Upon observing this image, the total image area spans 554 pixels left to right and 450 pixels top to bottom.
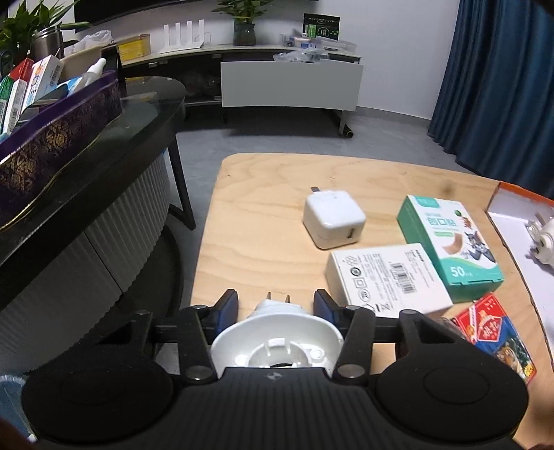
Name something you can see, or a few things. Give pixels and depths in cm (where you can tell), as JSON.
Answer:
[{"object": "green bandage box", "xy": [450, 242], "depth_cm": 17.6}, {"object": "white cabinet", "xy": [291, 85], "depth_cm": 96.1}, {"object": "dark glass-topped side table", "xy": [139, 114]}, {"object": "red card box", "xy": [495, 338]}, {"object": "white barcode box", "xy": [388, 279], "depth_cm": 15.6}, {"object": "white charger cube", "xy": [333, 218], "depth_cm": 19.3}]

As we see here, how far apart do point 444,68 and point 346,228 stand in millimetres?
1852

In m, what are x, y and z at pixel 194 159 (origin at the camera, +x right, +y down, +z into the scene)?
(-0.346, -0.329, 1.022)

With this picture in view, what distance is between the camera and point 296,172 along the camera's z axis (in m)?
0.284

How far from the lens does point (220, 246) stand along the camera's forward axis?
0.671ft

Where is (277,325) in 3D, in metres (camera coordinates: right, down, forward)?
(0.001, 0.037, 0.104)

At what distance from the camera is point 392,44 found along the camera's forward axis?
113.3cm

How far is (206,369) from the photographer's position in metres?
0.062

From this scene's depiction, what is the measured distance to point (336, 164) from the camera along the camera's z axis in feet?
0.993

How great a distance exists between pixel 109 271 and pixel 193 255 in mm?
402

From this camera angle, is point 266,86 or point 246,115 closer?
point 266,86

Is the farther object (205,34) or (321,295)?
(205,34)

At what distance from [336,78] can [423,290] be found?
3.563 feet

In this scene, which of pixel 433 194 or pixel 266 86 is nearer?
pixel 433 194

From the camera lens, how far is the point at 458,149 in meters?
1.220

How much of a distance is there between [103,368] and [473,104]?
5.764 ft

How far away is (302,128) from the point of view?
1273 mm

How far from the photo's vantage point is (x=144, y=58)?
91.0 centimetres
